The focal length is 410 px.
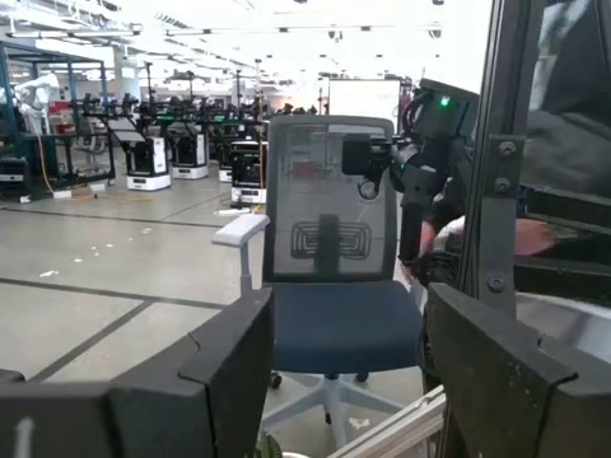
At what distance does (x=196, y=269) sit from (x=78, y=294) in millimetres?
778

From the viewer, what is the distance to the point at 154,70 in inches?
213.57

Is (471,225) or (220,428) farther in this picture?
(471,225)

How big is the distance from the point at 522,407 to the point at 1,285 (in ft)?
11.294

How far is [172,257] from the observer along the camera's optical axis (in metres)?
3.297

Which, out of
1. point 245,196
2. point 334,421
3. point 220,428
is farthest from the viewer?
point 245,196

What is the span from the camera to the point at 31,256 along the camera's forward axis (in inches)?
130.24

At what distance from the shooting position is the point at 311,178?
1192mm

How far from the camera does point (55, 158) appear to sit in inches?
208.13

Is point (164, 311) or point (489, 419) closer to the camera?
point (489, 419)

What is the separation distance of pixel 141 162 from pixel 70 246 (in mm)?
2040

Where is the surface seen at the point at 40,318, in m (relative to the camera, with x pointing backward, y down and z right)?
(-2.355, 0.510, -1.505)

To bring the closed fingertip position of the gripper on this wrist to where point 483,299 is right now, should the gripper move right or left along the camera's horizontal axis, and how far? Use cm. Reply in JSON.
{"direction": "right", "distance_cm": 8.7}

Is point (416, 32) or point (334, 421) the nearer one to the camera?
point (334, 421)

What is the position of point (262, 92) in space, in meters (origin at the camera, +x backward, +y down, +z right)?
(-5.351, -1.765, -0.546)

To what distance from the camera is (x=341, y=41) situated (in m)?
5.060

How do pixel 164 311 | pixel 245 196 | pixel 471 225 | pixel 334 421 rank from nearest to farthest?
pixel 471 225 < pixel 334 421 < pixel 164 311 < pixel 245 196

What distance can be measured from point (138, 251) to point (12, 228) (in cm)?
159.4

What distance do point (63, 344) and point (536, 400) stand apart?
2.476 metres

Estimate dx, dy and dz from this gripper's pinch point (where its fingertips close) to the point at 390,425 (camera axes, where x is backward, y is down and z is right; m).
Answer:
(-0.215, 0.137, 0.055)

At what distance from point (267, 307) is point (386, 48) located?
5464mm

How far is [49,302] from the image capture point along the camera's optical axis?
255.1 centimetres

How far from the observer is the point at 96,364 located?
1940 millimetres

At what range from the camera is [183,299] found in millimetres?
2586

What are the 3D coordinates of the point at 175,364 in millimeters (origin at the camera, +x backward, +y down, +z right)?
(-64, 21, -20)

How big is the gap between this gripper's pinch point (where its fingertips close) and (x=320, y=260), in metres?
1.129

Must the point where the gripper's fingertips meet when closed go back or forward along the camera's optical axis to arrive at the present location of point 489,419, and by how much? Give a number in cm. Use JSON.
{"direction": "back", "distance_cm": 3.4}
